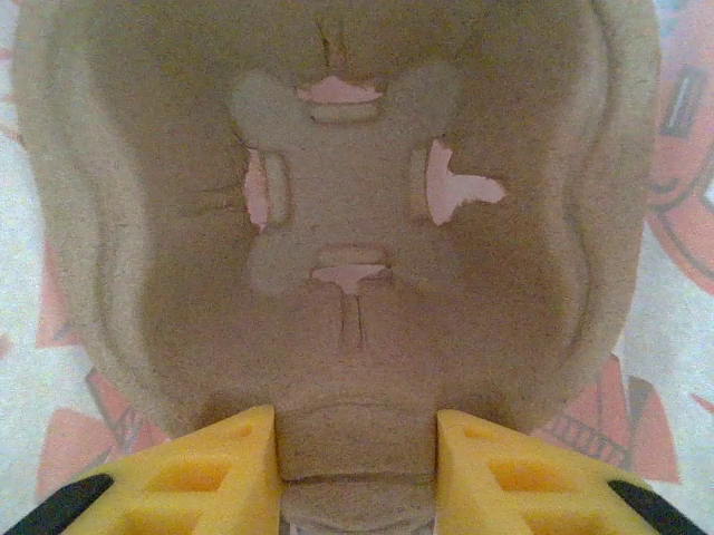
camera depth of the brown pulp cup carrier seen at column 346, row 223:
11.6 centimeters
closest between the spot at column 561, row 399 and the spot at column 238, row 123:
the spot at column 561, row 399
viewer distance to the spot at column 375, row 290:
11.4 centimeters
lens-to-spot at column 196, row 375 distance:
9.1 centimeters
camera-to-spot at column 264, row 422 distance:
8.3 centimeters
